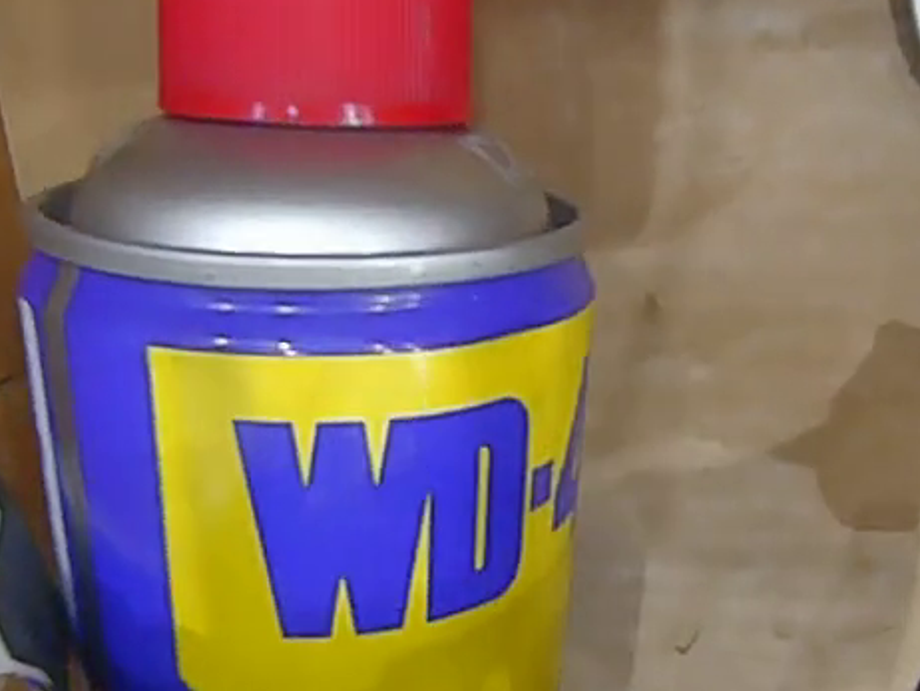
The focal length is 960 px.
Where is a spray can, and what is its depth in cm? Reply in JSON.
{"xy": [301, 317], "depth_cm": 8.2}
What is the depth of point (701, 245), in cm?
13.4
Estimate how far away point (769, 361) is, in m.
0.138
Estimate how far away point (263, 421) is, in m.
0.084
